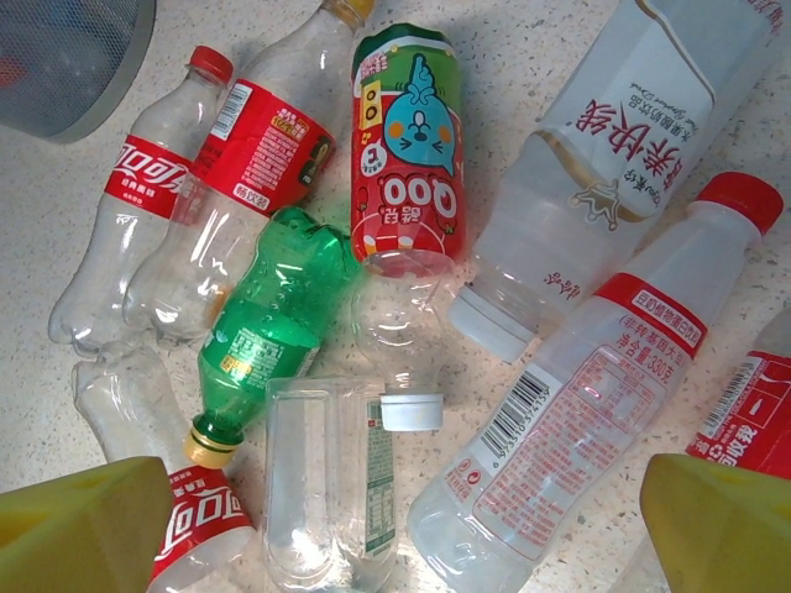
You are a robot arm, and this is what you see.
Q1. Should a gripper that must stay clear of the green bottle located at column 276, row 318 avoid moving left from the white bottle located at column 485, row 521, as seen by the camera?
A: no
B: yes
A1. B

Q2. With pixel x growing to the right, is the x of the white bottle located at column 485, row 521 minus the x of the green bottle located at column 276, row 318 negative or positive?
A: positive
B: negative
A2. A

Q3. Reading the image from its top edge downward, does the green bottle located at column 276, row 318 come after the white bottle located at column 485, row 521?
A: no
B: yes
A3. A

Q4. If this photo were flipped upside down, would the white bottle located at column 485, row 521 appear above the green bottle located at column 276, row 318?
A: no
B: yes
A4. B

